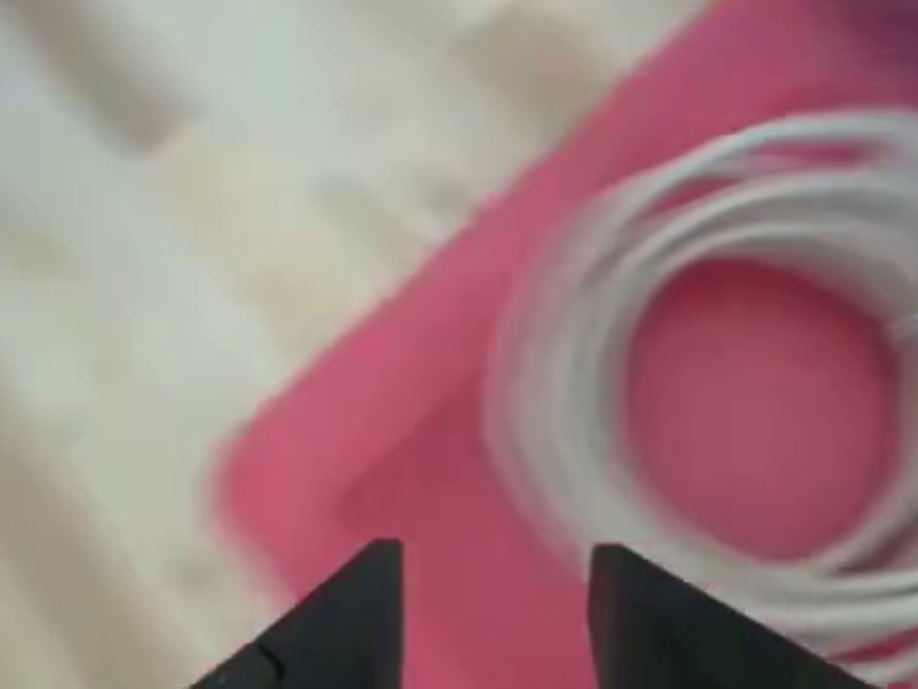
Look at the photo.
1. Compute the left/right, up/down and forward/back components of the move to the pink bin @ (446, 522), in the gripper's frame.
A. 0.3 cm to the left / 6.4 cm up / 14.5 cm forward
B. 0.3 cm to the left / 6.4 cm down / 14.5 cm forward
B
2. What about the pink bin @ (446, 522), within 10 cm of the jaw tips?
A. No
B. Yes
A
